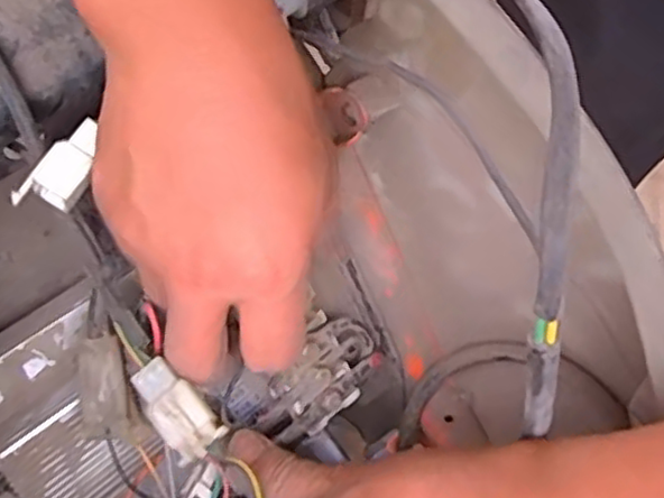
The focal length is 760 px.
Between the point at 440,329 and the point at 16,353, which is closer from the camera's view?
the point at 16,353

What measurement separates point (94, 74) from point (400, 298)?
7.00 inches

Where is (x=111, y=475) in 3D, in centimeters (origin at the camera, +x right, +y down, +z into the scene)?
(-8.6, 8.8, 29.8)

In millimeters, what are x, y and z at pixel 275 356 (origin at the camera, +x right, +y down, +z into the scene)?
(-19, 37, 262)

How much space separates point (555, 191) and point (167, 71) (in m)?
0.118

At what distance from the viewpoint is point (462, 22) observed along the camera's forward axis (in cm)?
23.5

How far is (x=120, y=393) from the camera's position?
10.90 inches

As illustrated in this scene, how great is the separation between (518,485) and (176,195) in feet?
0.432

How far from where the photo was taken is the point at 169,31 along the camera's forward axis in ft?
0.714

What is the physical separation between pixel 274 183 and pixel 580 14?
31.8 centimetres

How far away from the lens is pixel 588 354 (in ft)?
1.087

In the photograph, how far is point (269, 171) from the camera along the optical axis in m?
0.239

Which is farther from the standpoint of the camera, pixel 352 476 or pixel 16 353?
pixel 16 353

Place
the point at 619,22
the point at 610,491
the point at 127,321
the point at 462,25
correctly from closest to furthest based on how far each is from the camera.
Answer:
the point at 610,491
the point at 462,25
the point at 127,321
the point at 619,22

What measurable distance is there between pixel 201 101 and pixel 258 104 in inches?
0.69

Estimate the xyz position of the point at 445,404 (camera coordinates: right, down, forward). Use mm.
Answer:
(57, 78, 380)

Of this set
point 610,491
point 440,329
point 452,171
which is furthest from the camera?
point 440,329

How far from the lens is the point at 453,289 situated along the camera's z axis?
365 millimetres

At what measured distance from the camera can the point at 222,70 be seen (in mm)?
226

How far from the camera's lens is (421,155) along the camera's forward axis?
338mm

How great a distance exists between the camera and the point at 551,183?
0.171 m

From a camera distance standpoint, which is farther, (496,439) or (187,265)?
(496,439)
